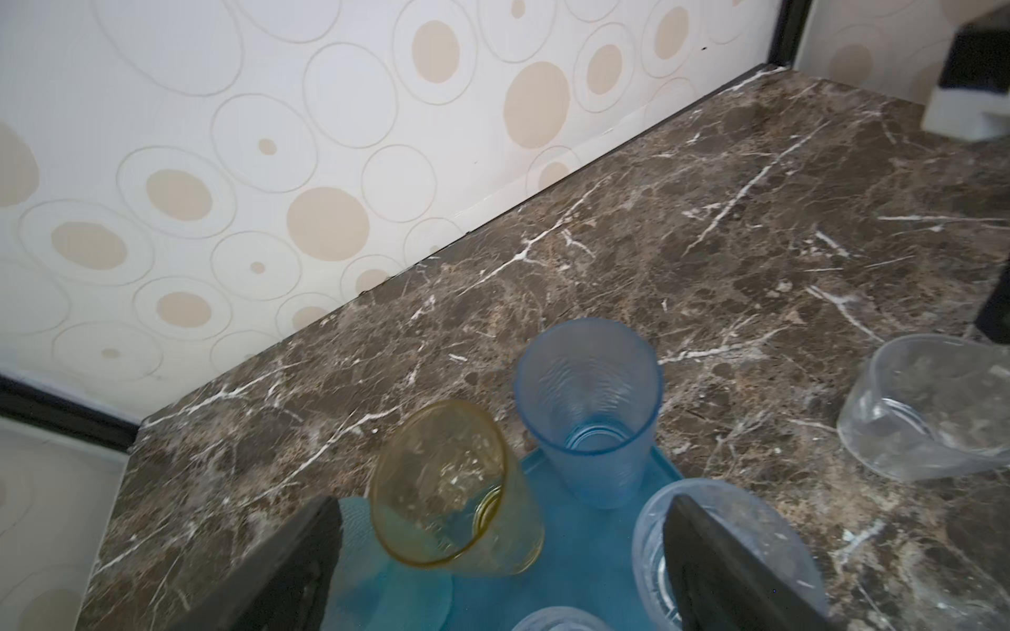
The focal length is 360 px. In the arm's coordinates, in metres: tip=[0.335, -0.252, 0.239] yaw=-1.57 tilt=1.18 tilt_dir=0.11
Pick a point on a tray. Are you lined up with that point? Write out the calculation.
Tray: pixel (580, 574)
Going straight down, the gripper lands at: (583, 593)
Error right in the picture ≈ -0.001 m
Error up in the picture ≈ 0.011 m
Picture right, in the arm's axes = (cos(yaw), sin(yaw)) = (cos(-1.57), sin(-1.57)) = (0.001, -1.000)
Picture up, in the arm's axes = (-sin(yaw), cos(yaw)) = (1.000, 0.001)
Move = error right × picture right + error up × picture up = -0.001 × (0.001, -1.000) + 0.011 × (1.000, 0.001) = (0.011, 0.001) m
New position = tip + move = (0.335, -0.252) + (0.011, 0.001) = (0.346, -0.251) m
Length of the move = √(0.011² + 0.001²) = 0.011 m
Lined up (within 0.02 m)? 0.011 < 0.02, so yes
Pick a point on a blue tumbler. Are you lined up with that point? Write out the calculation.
Blue tumbler: pixel (566, 360)
Going straight down, the gripper lands at: (583, 593)
Error right in the picture ≈ 0.018 m (as if seen from straight overhead; perspective puts the point's pixel left of the landing spot)
Error up in the picture ≈ 0.111 m
Picture right, in the arm's axes = (cos(yaw), sin(yaw)) = (cos(-1.57), sin(-1.57)) = (0.001, -1.000)
Picture up, in the arm's axes = (-sin(yaw), cos(yaw)) = (1.000, 0.001)
Move = error right × picture right + error up × picture up = 0.018 × (0.001, -1.000) + 0.111 × (1.000, 0.001) = (0.111, -0.018) m
New position = tip + move = (0.335, -0.252) + (0.111, -0.018) = (0.446, -0.270) m
Length of the move = √(0.111² + (-0.018)²) = 0.112 m
Lined up (within 0.02 m)? 0.112 ≥ 0.02, so no
